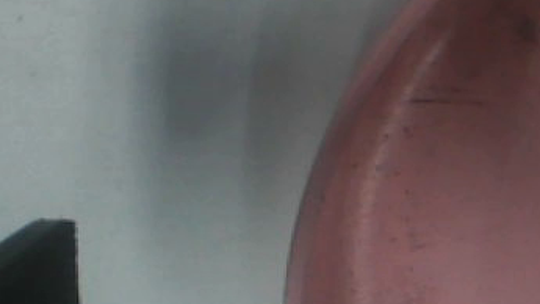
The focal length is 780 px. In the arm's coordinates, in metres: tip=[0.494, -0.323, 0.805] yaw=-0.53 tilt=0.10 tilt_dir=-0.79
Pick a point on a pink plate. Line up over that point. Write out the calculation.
Pink plate: at (523, 245)
Spot straight below the gripper: (330, 162)
Error right in the image: about 0.041 m
Error up in the image: about -0.021 m
Image right, in the arm's axes = (cos(yaw), sin(yaw)) = (cos(-0.53), sin(-0.53)) = (0.863, -0.506)
Image up, in the arm's axes = (-sin(yaw), cos(yaw)) = (0.506, 0.863)
Move = error right * image right + error up * image up = 0.041 * (0.863, -0.506) + (-0.021) * (0.506, 0.863) = (0.025, -0.039) m
New position = tip + move = (0.494, -0.323) + (0.025, -0.039) = (0.519, -0.362) m
Distance to move = sqrt(0.025^2 + (-0.039)^2) = 0.046 m
Lined up before the move (within 0.02 m)? 0.046 >= 0.02, so no
